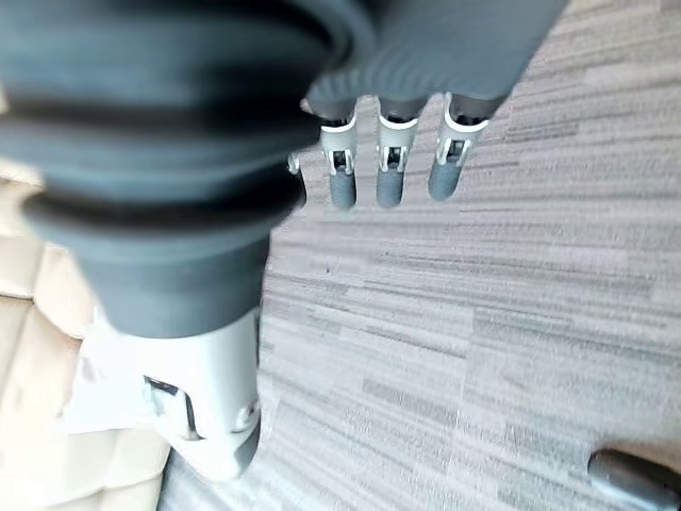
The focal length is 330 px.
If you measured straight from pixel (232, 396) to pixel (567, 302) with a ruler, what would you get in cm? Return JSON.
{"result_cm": 61.4}
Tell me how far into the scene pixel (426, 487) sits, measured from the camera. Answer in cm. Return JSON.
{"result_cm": 62.1}
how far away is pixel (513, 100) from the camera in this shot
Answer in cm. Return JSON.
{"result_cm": 63.2}
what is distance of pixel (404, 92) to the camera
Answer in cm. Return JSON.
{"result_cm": 7.7}
